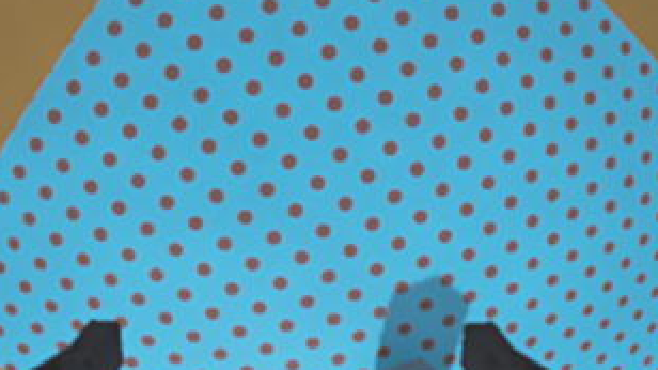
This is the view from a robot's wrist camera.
the spot at pixel (439, 95) depth from viewpoint (cm) = 21.9
the spot at pixel (336, 33) z distance from camera (cm) = 21.0
Euclidean distance the spot at pixel (419, 191) to the spot at pixel (285, 93) (cm) = 6.2
